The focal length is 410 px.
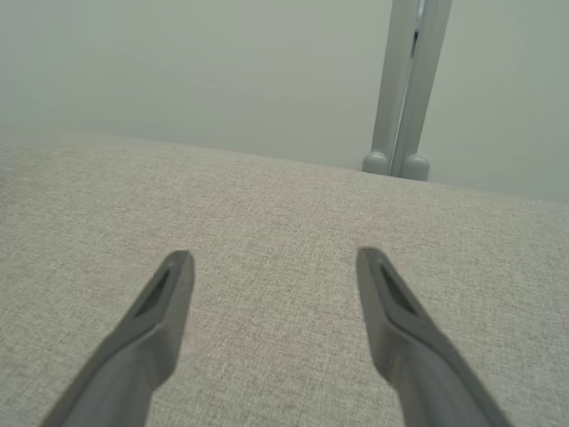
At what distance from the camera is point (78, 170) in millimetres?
339

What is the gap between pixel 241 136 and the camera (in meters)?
0.69

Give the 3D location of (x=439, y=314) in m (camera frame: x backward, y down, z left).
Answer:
(-0.205, 0.050, -0.076)

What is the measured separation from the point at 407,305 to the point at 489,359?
0.12m

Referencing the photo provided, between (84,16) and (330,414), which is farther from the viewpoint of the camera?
(84,16)

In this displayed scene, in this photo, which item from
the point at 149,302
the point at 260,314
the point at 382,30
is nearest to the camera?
the point at 149,302

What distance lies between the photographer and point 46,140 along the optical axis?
15.51 inches

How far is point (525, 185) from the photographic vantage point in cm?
62.4

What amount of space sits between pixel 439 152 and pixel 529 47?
174mm

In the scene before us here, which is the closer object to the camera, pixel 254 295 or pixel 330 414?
pixel 330 414

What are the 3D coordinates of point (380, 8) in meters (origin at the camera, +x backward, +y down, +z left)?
(-0.540, -0.262, -0.122)

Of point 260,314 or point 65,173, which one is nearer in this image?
point 260,314

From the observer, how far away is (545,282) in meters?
0.23

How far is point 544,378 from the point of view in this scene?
17.7 cm

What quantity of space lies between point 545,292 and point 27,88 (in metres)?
0.85

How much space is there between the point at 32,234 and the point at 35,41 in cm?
58.9

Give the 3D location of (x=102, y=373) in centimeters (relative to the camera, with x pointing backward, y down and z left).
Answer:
(-6.9, 2.8, 3.2)

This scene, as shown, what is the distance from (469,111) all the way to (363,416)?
533 mm

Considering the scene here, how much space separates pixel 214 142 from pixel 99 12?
0.880 ft

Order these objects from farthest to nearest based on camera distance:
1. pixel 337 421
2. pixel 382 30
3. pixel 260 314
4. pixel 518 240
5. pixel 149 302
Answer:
pixel 382 30 → pixel 518 240 → pixel 260 314 → pixel 337 421 → pixel 149 302

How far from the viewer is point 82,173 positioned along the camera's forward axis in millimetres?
334

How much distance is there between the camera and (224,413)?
16.3 cm

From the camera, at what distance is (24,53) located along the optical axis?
700 millimetres
